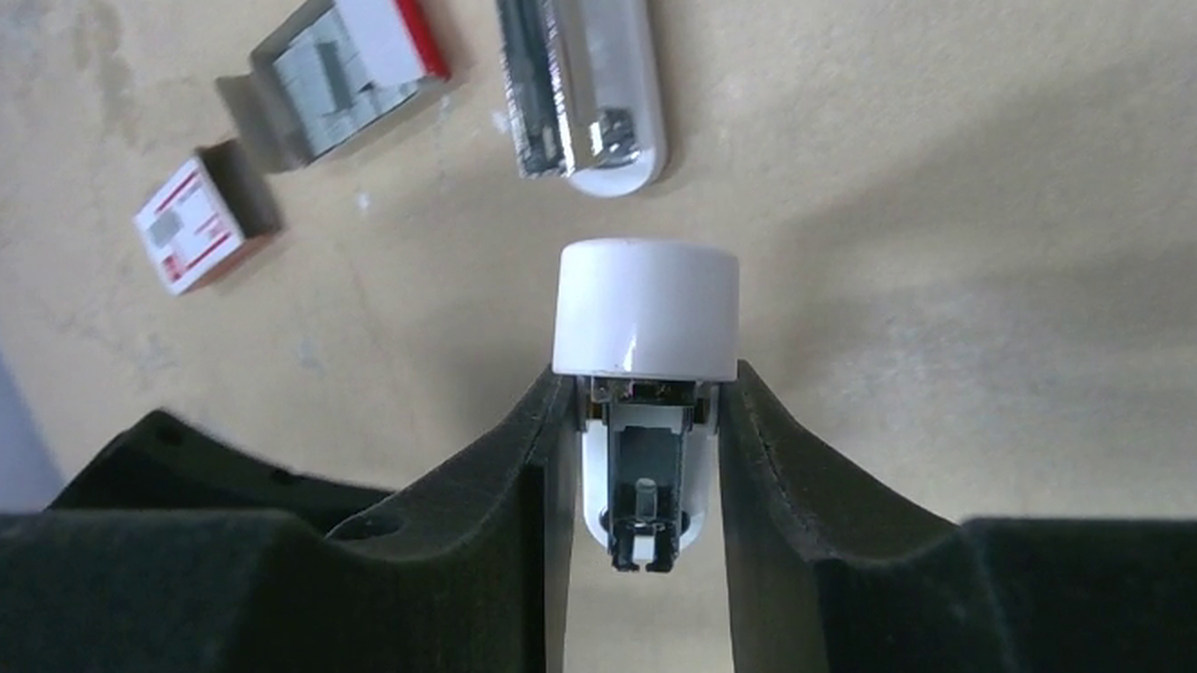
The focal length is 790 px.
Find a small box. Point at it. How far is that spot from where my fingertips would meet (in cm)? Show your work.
Where the fingertips would meet: pixel (649, 378), depth ≈ 15.0 cm
Small box: pixel (206, 222), depth ≈ 28.8 cm
Forward = object depth - fingertip depth = 28.8 - 15.0 = 13.8 cm
Right of the fingertips ≈ -16.6 cm
Down from the fingertips ≈ -4.3 cm
Distance = √(forward² + right² + down²) = √(13.8² + (-16.6)² + (-4.3)²) = 22.0 cm
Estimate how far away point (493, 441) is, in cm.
10.3
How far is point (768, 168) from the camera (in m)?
0.18
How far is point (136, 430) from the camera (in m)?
0.21
